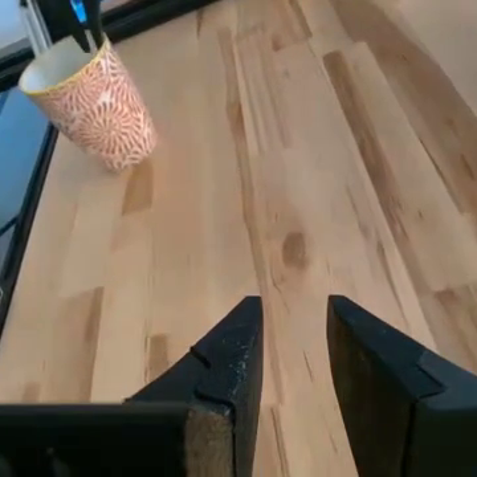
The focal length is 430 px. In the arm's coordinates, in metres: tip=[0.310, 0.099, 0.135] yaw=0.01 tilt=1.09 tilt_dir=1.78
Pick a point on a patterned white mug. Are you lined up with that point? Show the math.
Patterned white mug: pixel (77, 81)
Going straight down, the gripper lands at: (379, 450)
Offset right in the picture ≈ -0.180 m
Offset up in the picture ≈ 0.268 m
Picture right, in the arm's axes = (cos(yaw), sin(yaw)) = (cos(0.01), sin(0.01)) = (1.000, 0.010)
Picture up, in the arm's axes = (-sin(yaw), cos(yaw)) = (-0.010, 1.000)
Move = offset right × picture right + offset up × picture up = -0.180 × (1.000, 0.010) + 0.268 × (-0.010, 1.000) = (-0.183, 0.266) m
Goal = tip + move = (0.310, 0.099) + (-0.183, 0.266) = (0.127, 0.365) m
Distance to move = √((-0.183)² + 0.266²) = 0.323 m
Lined up (within 0.02 m)? 0.323 ≥ 0.02, so no
